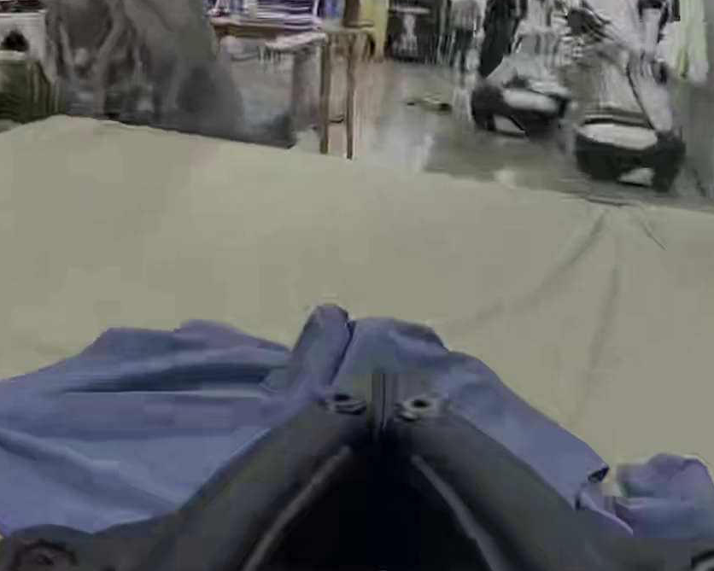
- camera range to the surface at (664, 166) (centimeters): 251
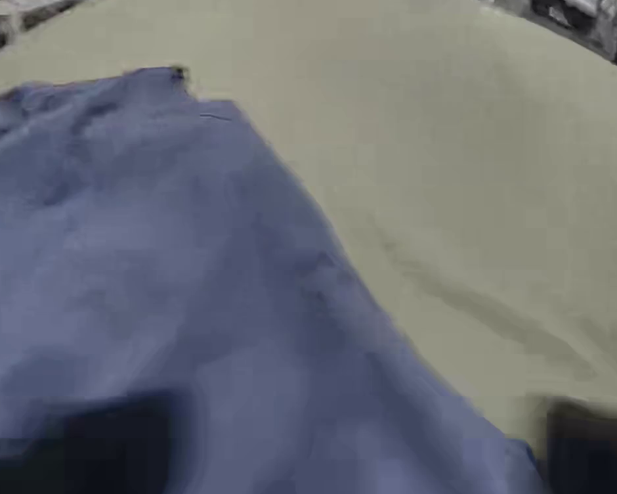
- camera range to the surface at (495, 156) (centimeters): 31
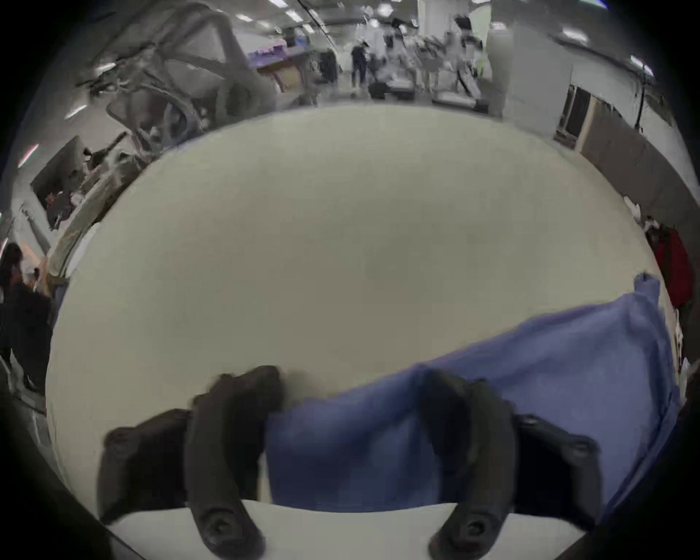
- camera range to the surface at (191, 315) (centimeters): 13
